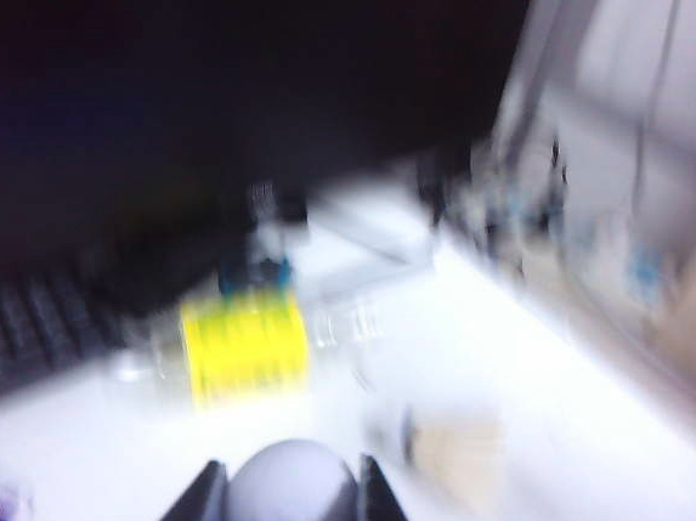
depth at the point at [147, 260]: 466 mm
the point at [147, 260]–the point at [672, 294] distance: 560 mm
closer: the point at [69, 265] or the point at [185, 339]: the point at [185, 339]
